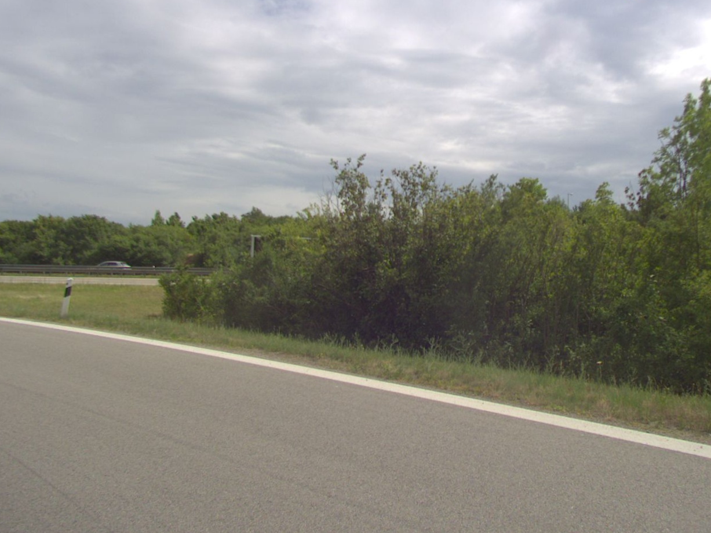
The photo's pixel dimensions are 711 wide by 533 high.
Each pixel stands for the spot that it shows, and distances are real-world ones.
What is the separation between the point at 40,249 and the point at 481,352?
231ft

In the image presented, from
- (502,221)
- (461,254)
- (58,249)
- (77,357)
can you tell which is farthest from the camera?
(58,249)

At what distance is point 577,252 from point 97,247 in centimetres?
7188

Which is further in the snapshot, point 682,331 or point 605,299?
point 605,299

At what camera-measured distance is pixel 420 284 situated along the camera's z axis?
49.0ft

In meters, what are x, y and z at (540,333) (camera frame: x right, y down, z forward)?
(4.14, 1.45, 12.56)

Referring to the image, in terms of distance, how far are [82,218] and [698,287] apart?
2968 inches

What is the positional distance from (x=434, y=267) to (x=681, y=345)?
5.41m

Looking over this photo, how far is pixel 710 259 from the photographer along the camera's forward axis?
12.0 m

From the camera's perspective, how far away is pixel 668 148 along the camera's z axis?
17.5 meters

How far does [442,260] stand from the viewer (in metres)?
13.7

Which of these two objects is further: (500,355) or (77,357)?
(500,355)

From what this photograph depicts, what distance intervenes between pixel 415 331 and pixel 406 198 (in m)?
3.45

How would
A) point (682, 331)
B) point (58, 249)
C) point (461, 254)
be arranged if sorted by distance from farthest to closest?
point (58, 249) > point (461, 254) > point (682, 331)

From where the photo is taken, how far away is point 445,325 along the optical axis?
13.3m

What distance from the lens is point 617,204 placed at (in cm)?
1733

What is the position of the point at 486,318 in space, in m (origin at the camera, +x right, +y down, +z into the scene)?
(2.90, 1.13, 12.58)

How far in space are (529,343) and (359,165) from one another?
6.84 metres

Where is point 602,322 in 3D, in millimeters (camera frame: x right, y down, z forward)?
(5369, 1191, 12138)

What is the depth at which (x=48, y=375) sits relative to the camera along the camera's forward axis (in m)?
8.19

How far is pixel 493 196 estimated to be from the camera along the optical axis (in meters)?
14.5

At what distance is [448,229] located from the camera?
13.0m

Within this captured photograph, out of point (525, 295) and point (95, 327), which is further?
point (525, 295)
